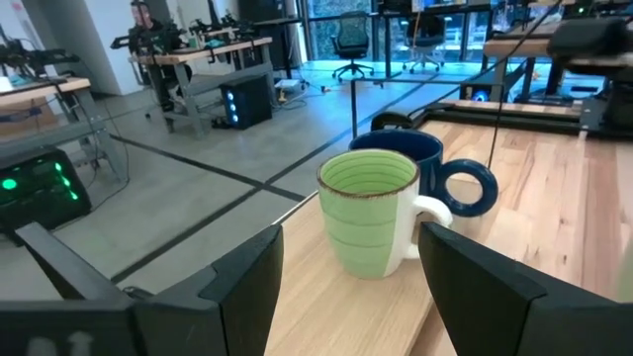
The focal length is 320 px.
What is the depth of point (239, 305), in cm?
6.7
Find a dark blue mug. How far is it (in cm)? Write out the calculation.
Location: (418, 144)
Edges: (371, 132), (494, 204)
Span in the image = √((494 - 371)² + (204 - 132)²) = 143 px
Real span ≈ 16.3 cm
Depth = focal length · real span / span in the image = 320 · 16.3 / 143 = 36.5 cm
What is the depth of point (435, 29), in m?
4.629
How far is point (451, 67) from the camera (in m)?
4.730
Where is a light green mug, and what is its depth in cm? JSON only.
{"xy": [372, 203], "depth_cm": 24.8}
